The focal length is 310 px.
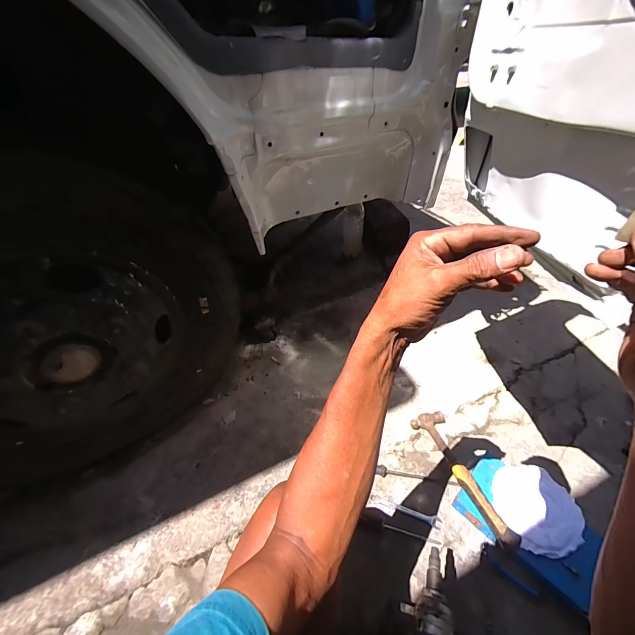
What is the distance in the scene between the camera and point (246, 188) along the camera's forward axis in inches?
20.08

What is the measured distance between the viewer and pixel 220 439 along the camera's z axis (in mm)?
817

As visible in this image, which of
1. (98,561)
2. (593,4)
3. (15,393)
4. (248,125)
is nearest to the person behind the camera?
(593,4)

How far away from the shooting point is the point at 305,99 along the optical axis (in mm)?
518

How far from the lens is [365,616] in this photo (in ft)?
1.82

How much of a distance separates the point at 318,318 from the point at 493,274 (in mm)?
933

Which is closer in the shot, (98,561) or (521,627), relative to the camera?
(521,627)

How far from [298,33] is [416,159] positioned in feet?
1.17

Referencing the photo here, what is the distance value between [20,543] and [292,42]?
1.04 meters

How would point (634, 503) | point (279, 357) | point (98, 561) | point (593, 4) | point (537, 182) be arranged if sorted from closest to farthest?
point (634, 503) < point (593, 4) < point (537, 182) < point (98, 561) < point (279, 357)

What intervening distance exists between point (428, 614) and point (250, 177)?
68.9cm

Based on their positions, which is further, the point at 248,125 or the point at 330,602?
the point at 330,602

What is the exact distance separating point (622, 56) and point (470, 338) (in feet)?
2.94

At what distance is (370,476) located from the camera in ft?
1.03

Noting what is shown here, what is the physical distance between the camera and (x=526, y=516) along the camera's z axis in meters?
0.63

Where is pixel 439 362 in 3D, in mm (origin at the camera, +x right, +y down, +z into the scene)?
(402, 149, 1014)

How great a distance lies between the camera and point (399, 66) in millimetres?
563

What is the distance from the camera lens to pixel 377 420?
1.017ft

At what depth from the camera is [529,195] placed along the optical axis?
0.44 metres

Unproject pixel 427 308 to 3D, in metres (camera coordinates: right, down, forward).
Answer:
(0.093, -0.008, 0.258)

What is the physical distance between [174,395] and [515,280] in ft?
2.57

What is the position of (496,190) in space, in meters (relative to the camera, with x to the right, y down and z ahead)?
(0.305, -0.217, 0.524)

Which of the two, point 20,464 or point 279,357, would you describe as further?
point 279,357
